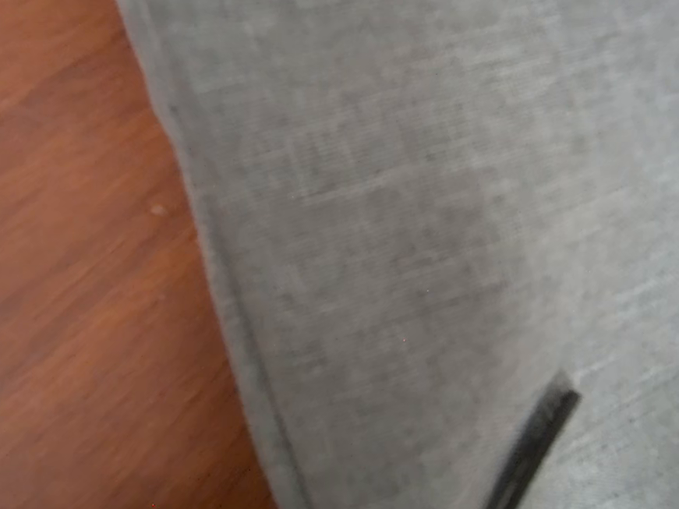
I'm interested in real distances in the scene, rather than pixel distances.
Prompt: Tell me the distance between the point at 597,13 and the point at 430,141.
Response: The segment joining the point at 597,13 and the point at 430,141 has a length of 0.04m.

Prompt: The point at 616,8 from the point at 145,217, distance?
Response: A straight line from the point at 616,8 to the point at 145,217 would be 0.09m long.

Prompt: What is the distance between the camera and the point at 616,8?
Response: The camera is separated from the point at 616,8 by 0.09m.

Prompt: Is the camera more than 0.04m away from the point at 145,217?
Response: Yes.

